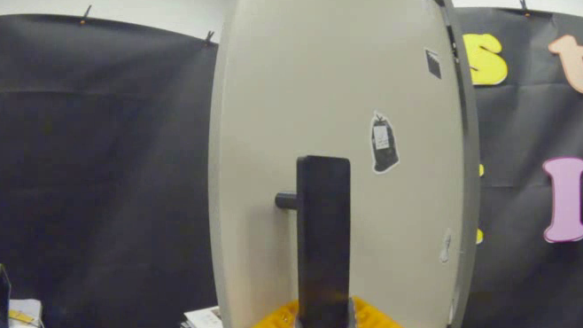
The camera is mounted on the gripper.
Question: Does the point at column 237, row 290 lie beyond 6 centimeters of the camera? Yes or no?
Answer: yes

Question: Farther one, the point at column 239, row 280 or the point at column 132, row 169?
Answer: the point at column 132, row 169

Question: How long would a straight line from the point at column 239, row 280 to the point at column 372, row 317 be?
Answer: 6.7 centimeters

Question: The point at column 553, row 108 is how far from the camera?
Answer: 59.3 centimeters

Question: closest to cam between the point at column 372, row 317 and the point at column 280, row 191?
Answer: the point at column 372, row 317

Question: Work out how far the point at column 291, row 45 is from the camera's viewpoint.
Answer: 16.5 centimeters

Question: Could you work out the distance between the point at column 280, row 191 and the point at column 237, row 290?
Answer: 6.1 centimeters

